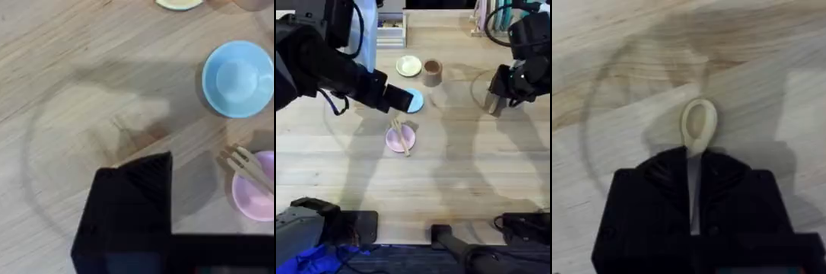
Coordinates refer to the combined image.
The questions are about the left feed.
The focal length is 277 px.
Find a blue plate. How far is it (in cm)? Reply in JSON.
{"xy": [238, 78], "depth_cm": 29.7}
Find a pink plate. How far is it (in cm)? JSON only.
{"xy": [261, 204], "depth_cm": 31.4}
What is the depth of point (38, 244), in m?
0.30
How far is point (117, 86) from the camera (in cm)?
29.1
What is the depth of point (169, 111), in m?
0.30
